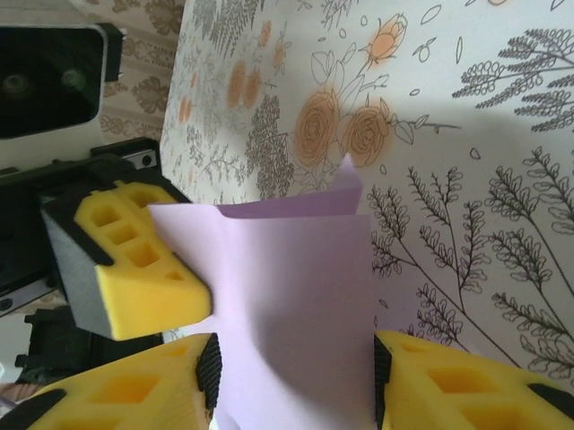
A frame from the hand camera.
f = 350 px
how far do the fingers have to go forward to get to the paper near [283, 263]
Use cm.
=> 0.9 centimeters.
Aligning with the paper near [283, 263]. Lateral correction? Vertical correction, in cm?
=> 0.3 centimeters left, 2.1 centimeters up.
